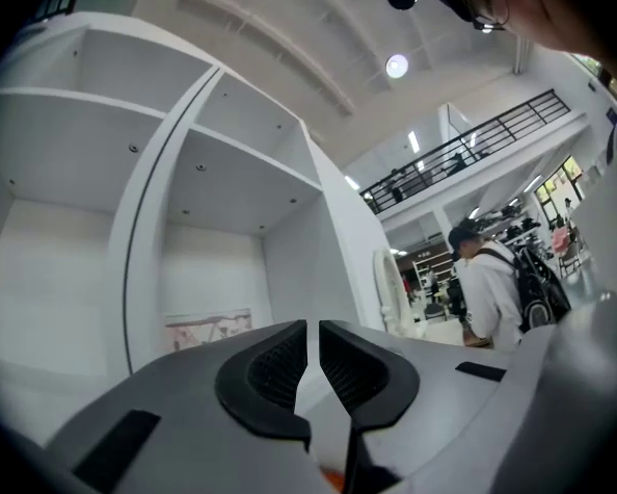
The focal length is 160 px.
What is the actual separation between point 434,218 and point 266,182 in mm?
4117

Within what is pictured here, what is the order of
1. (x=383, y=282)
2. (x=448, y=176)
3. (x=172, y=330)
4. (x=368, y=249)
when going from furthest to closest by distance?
(x=448, y=176) → (x=368, y=249) → (x=383, y=282) → (x=172, y=330)

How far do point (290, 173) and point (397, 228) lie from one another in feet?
12.18

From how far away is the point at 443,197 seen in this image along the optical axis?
2.59 meters

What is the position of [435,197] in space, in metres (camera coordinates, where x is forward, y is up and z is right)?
(2.689, 1.044, 2.670)

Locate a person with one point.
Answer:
[487, 291]

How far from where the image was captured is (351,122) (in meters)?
3.61

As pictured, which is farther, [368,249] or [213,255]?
[368,249]

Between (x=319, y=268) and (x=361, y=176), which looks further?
(x=361, y=176)

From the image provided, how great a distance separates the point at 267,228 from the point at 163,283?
0.27 m

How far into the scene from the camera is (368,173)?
4269 mm

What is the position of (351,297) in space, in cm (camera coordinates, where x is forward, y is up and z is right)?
(25.2, -8.6, 7.2)

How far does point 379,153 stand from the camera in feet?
12.65

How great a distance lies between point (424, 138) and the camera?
3.19 metres

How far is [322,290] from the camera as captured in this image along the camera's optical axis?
294 mm

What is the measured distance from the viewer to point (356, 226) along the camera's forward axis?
1.15 m

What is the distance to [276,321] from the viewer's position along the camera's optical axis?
14.64 inches

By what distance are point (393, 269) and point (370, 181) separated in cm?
384.6
